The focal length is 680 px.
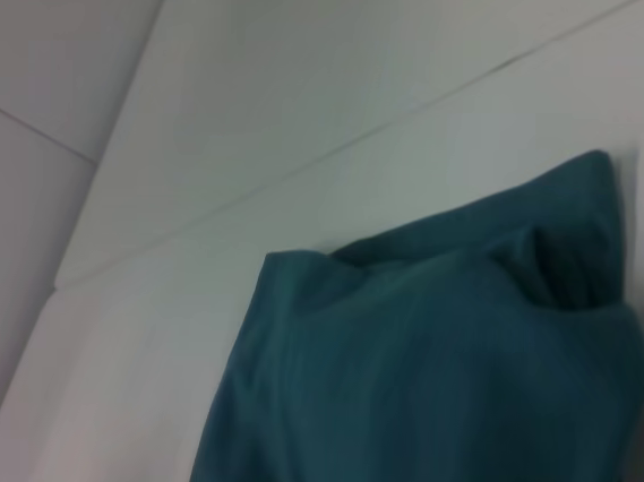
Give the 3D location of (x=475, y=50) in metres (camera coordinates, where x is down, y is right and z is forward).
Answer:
(-0.121, 0.098, 0.439)

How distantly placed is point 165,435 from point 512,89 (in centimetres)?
34.3

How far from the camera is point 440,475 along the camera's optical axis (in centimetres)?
24.7

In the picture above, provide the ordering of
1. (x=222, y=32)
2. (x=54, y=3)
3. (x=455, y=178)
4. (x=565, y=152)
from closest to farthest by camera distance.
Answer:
(x=565, y=152) < (x=455, y=178) < (x=222, y=32) < (x=54, y=3)

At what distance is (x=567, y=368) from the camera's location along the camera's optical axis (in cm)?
24.7

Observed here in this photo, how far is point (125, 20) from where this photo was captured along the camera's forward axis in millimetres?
1108

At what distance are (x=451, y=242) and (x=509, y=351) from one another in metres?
0.121

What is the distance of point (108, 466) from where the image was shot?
0.561 meters

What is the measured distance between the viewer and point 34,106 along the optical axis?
3.253 ft

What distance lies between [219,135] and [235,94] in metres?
0.051

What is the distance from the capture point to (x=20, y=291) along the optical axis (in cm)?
93.6

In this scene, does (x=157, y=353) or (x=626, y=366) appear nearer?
(x=626, y=366)

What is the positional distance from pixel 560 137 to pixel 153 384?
1.240 feet

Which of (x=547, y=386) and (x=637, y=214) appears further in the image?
(x=637, y=214)

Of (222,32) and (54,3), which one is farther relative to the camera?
(54,3)

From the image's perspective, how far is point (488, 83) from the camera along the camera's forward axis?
1.359 ft

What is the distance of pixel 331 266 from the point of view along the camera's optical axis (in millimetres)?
389

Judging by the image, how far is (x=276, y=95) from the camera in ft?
2.104

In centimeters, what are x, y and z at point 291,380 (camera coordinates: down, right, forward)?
(6.7, -1.5, 33.0)

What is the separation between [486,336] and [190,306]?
36.3cm

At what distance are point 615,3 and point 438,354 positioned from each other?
22.4cm

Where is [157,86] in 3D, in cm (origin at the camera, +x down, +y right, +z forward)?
(-21.4, -22.8, 95.8)

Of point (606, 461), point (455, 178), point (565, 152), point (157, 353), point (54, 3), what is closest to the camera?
point (606, 461)
